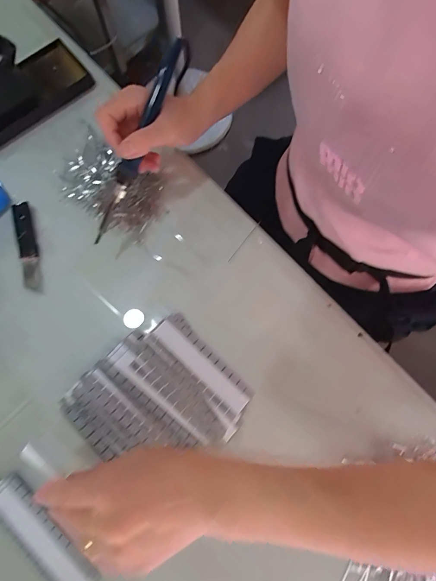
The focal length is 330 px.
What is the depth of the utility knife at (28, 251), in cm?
39.4
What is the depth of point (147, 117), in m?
0.335
